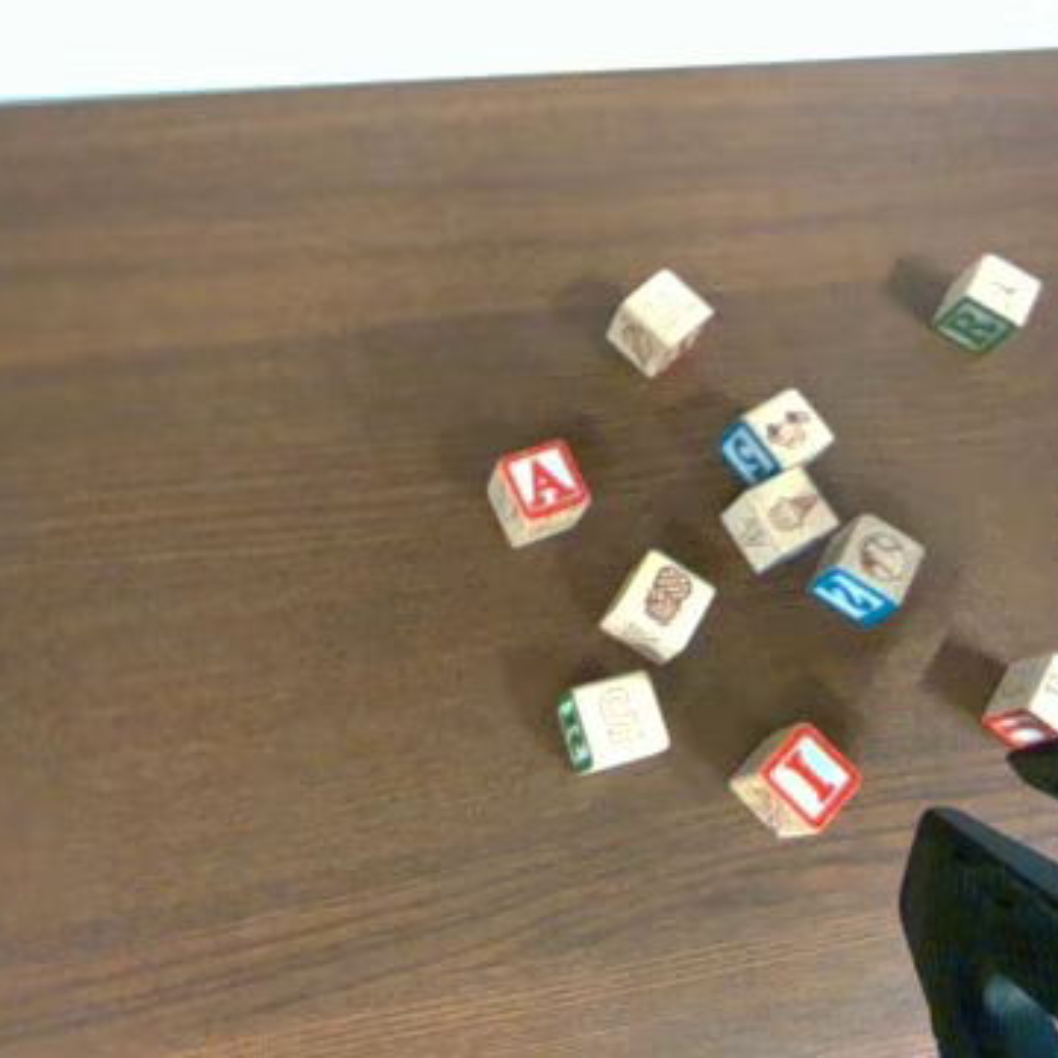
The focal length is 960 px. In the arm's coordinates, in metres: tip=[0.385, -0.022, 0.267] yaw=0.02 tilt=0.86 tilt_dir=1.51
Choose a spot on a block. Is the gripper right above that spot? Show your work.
Block: pixel (653, 618)
Where the gripper would land: (367, 914)
Error right in the image ≈ 0.106 m
Error up in the image ≈ 0.110 m
Image right, in the arm's axes = (cos(yaw), sin(yaw)) = (cos(0.02), sin(0.02)) = (1.000, 0.020)
Image up, in the arm's axes = (-sin(yaw), cos(yaw)) = (-0.020, 1.000)
Move = error right * image right + error up * image up = 0.106 * (1.000, 0.020) + 0.110 * (-0.020, 1.000) = (0.104, 0.112) m
Target = tip + move = (0.385, -0.022) + (0.104, 0.112) = (0.489, 0.090) m
Distance to move = sqrt(0.104^2 + 0.112^2) = 0.153 m
Lined up (within 0.02 m)? 0.153 >= 0.02, so no
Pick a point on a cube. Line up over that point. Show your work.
Cube: pixel (868, 562)
Where the gripper would land: (367, 914)
Error right in the image ≈ 0.200 m
Error up in the image ≈ 0.138 m
Image right, in the arm's axes = (cos(yaw), sin(yaw)) = (cos(0.02), sin(0.02)) = (1.000, 0.020)
Image up, in the arm's axes = (-sin(yaw), cos(yaw)) = (-0.020, 1.000)
Move = error right * image right + error up * image up = 0.200 * (1.000, 0.020) + 0.138 * (-0.020, 1.000) = (0.197, 0.142) m
Target = tip + move = (0.385, -0.022) + (0.197, 0.142) = (0.582, 0.120) m
Distance to move = sqrt(0.197^2 + 0.142^2) = 0.243 m
Lined up already (within 0.02 m)? 0.243 >= 0.02, so no
